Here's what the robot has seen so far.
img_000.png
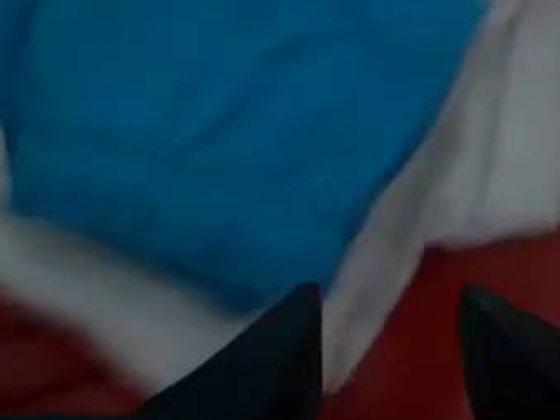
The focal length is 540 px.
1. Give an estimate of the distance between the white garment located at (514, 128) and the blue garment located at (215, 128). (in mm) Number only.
132
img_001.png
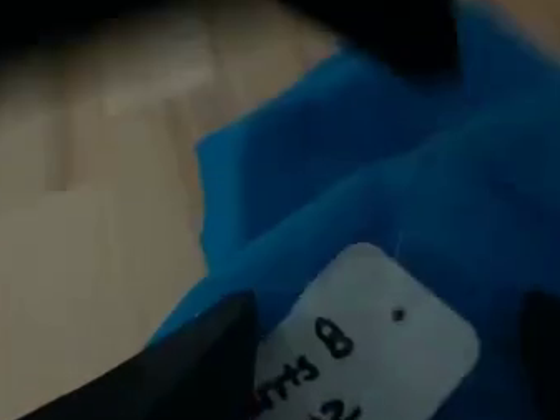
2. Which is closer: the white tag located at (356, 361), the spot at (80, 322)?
white tag located at (356, 361)
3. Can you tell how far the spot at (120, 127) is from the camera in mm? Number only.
193
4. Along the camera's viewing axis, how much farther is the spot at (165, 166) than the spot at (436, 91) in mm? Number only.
41
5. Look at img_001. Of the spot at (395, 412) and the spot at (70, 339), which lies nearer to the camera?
spot at (395, 412)
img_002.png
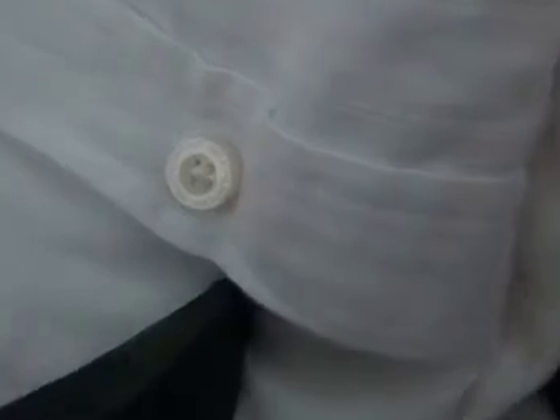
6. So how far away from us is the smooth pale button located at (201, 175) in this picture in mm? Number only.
98
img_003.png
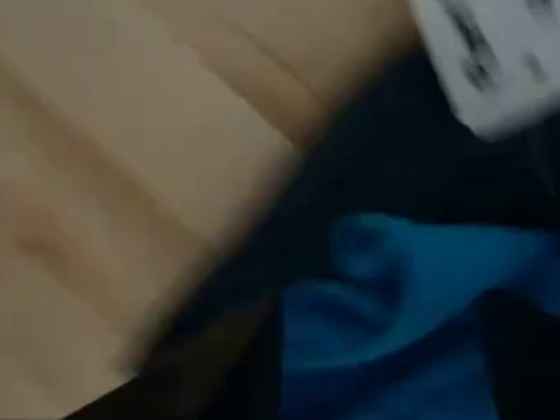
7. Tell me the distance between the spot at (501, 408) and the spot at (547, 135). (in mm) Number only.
66
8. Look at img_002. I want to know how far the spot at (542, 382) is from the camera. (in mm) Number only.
85
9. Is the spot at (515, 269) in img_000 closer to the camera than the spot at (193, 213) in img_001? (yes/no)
no
